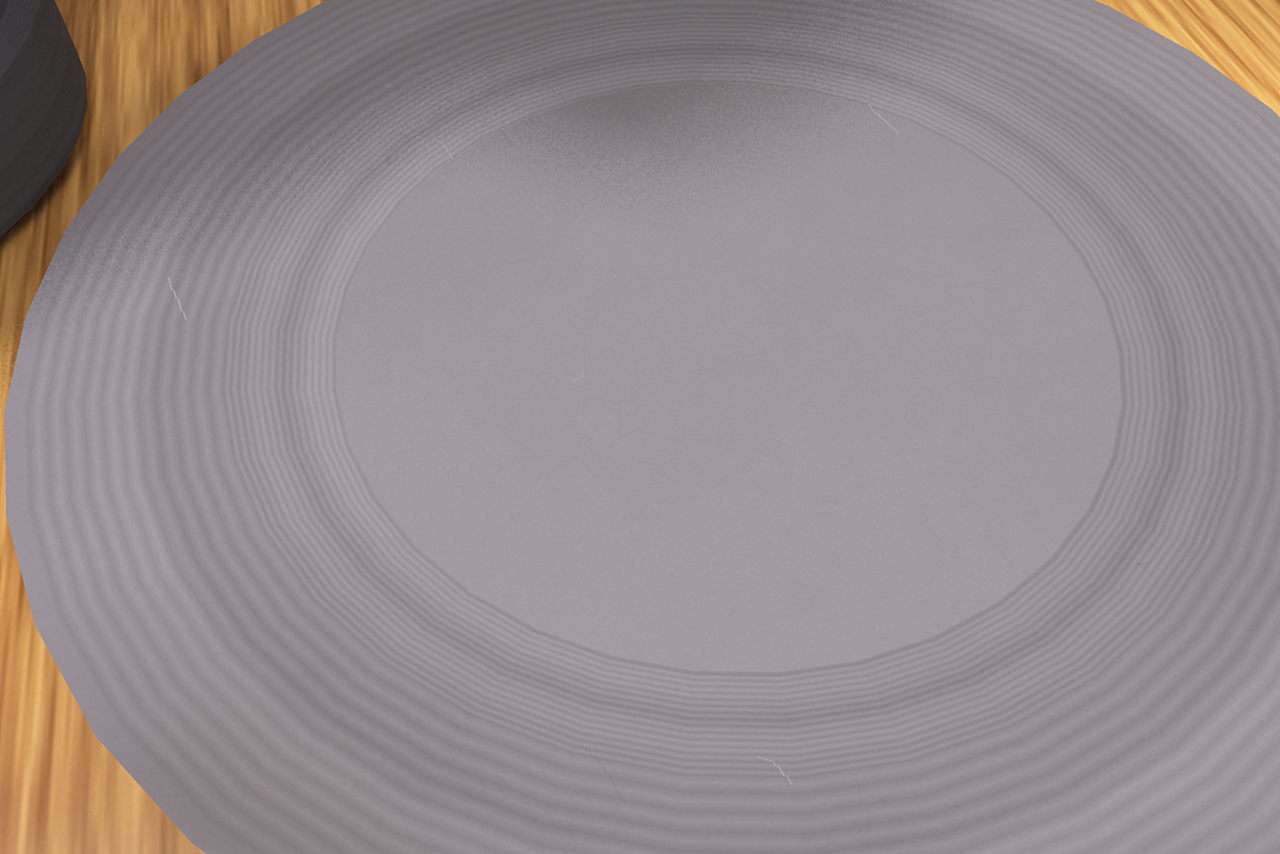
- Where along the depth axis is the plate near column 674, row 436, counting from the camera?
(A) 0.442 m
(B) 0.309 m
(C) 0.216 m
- (C) 0.216 m
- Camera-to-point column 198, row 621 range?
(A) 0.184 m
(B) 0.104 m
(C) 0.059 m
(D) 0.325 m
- (A) 0.184 m
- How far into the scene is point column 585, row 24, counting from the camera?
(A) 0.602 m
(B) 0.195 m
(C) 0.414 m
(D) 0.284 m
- (D) 0.284 m
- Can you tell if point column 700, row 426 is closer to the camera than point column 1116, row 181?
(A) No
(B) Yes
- (B) Yes
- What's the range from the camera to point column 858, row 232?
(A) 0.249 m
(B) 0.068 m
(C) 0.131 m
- (A) 0.249 m
